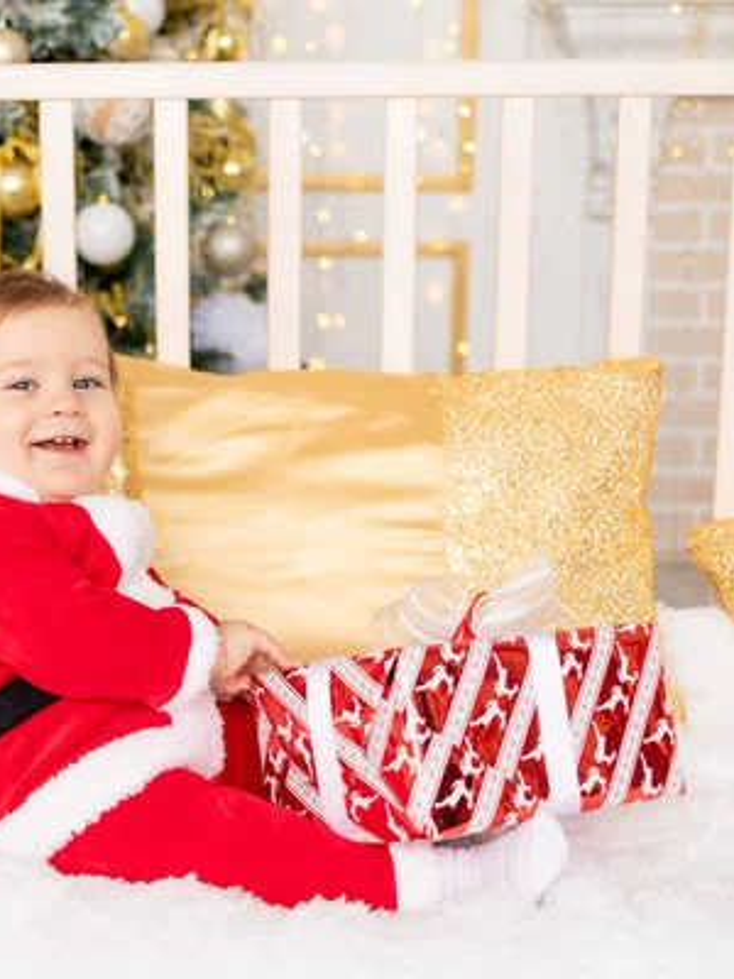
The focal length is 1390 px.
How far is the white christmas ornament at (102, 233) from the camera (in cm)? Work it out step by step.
Opposite edges: (106, 199), (106, 268)
Physical span ≈ 9.5 cm
Span in pixels = 268 - 199 = 69 px
Distance from the camera = focal length · physical span / span in pixels = 1390 · 9.5 / 69 = 191.4 cm
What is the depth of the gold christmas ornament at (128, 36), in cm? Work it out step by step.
Opposite edges: (124, 5), (124, 61)
Physical span ≈ 8.0 cm
Span in pixels = 61 - 5 = 56 px
Distance from the camera = focal length · physical span / span in pixels = 1390 · 8.0 / 56 = 198.6 cm
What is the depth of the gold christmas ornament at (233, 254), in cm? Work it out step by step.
Opposite edges: (201, 250), (258, 250)
Physical span ≈ 8.7 cm
Span in pixels = 258 - 201 = 57 px
Distance from the camera = focal length · physical span / span in pixels = 1390 · 8.7 / 57 = 212.2 cm
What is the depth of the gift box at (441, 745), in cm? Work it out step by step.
Opposite edges: (262, 773), (674, 713)
Physical span ≈ 27.9 cm
Span in pixels = √((674 - 262)² + (773 - 713)²) = 416 px
Distance from the camera = focal length · physical span / span in pixels = 1390 · 27.9 / 416 = 93.2 cm
